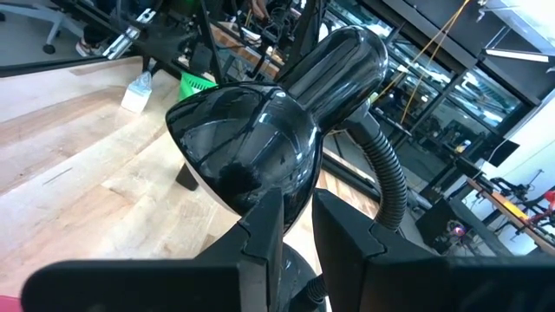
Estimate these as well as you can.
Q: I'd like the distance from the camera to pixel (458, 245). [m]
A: 3.13
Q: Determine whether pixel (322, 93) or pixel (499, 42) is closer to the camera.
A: pixel (322, 93)
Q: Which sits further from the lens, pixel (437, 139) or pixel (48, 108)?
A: pixel (437, 139)
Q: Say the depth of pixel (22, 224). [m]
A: 0.24
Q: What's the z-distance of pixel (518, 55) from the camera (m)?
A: 3.59
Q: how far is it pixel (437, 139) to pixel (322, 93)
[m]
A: 4.75
